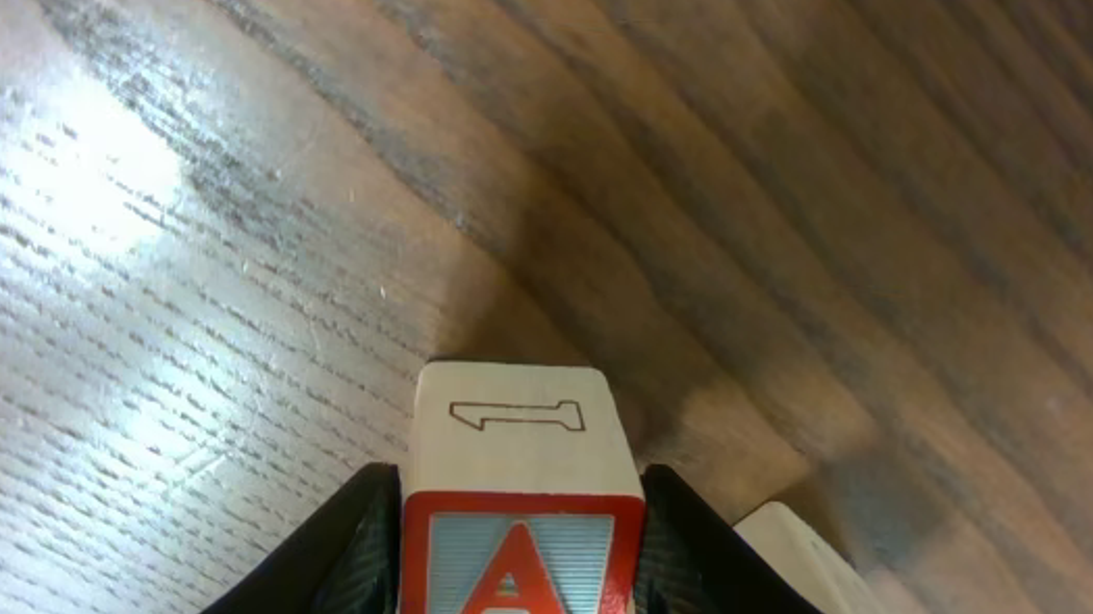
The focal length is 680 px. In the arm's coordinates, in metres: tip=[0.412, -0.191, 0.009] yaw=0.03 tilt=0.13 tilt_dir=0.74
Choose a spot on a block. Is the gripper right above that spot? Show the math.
Block: pixel (521, 481)
Going straight down, the gripper lands at: (504, 499)
Gap right in the picture ≈ 0.001 m
Gap up in the picture ≈ 0.011 m
Picture right, in the arm's axes = (cos(yaw), sin(yaw)) = (cos(0.03), sin(0.03)) = (1.000, 0.030)
Picture up, in the arm's axes = (-sin(yaw), cos(yaw)) = (-0.030, 1.000)
Move = gap right × picture right + gap up × picture up = 0.001 × (1.000, 0.030) + 0.011 × (-0.030, 1.000) = (0.001, 0.011) m
New position = tip + move = (0.412, -0.191) + (0.001, 0.011) = (0.413, -0.180) m
Length of the move = √(0.001² + 0.011²) = 0.011 m
Lined up (within 0.02 m)? 0.011 < 0.02, so yes
